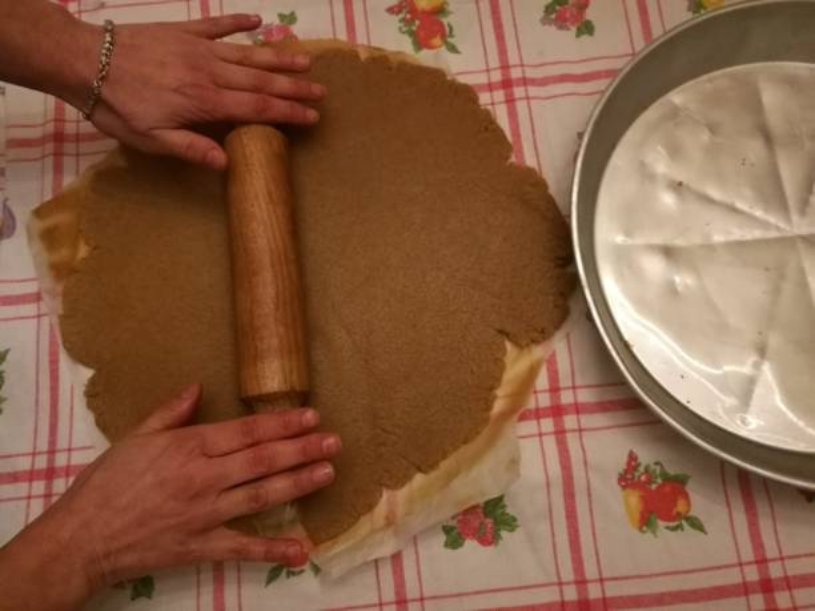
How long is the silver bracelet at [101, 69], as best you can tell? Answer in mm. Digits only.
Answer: 73
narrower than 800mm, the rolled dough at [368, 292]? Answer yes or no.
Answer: Yes.
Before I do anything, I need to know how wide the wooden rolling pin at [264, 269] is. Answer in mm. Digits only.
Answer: 46
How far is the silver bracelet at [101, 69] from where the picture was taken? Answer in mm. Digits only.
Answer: 824
